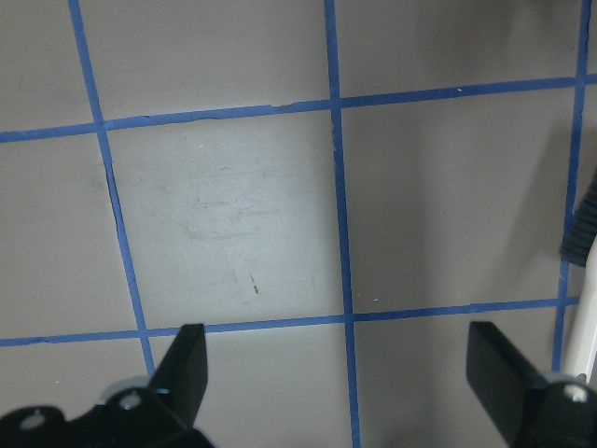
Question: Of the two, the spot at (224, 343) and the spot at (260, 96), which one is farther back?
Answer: the spot at (224, 343)

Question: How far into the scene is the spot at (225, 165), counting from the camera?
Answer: 44.9 centimeters

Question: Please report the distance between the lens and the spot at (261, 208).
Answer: 46.1 centimeters

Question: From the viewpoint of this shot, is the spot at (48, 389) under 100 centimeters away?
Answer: yes

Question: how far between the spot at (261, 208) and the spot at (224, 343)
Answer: 16.7 centimeters

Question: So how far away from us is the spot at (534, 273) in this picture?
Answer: 47.9 centimeters

